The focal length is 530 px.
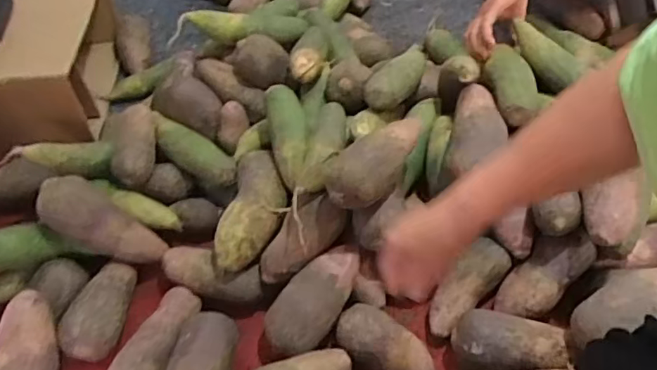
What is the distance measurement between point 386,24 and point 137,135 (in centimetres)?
63.7

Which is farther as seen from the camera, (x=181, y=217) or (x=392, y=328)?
(x=181, y=217)

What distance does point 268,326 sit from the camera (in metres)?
0.657

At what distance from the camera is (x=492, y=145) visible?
66.3 centimetres

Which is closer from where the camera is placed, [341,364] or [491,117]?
[341,364]

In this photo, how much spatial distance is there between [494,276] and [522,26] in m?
0.392

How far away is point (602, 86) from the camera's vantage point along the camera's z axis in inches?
14.49

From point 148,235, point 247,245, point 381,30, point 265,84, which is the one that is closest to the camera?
point 247,245

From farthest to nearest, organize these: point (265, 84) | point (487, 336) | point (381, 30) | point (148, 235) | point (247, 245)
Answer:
point (381, 30), point (265, 84), point (148, 235), point (247, 245), point (487, 336)

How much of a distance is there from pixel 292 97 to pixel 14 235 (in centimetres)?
42.1

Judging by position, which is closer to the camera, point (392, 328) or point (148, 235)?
point (392, 328)

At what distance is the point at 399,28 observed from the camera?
1188mm

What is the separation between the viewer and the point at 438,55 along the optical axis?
1.113 metres

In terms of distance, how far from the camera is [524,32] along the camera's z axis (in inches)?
32.04

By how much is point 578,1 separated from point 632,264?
29.00 inches

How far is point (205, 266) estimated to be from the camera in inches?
28.20

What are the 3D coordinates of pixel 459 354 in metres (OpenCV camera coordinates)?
(0.156, 0.202, 0.633)

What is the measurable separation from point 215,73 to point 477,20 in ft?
1.425

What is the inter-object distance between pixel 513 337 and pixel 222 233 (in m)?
0.378

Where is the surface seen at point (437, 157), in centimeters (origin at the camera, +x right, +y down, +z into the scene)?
(15.6, -3.9, 76.4)

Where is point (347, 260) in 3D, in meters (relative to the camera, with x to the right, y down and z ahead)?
(0.025, 0.098, 0.685)

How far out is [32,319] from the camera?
2.104 feet

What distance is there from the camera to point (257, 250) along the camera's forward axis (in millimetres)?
696
